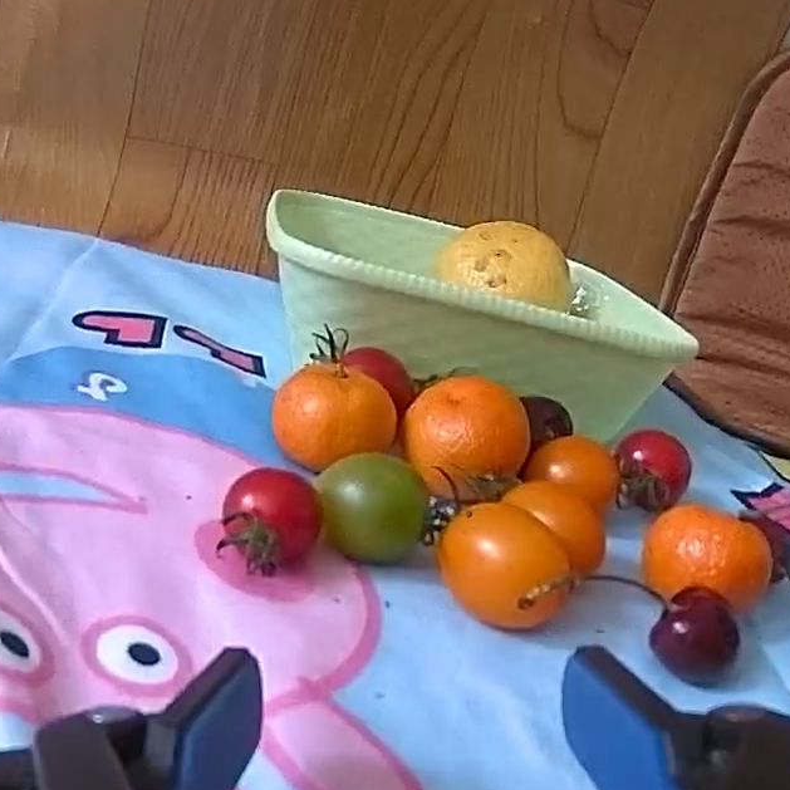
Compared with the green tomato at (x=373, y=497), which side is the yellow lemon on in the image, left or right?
Right.
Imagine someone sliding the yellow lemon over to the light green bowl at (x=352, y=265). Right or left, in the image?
Left.
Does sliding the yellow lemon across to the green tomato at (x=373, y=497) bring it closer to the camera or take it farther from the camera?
Closer.
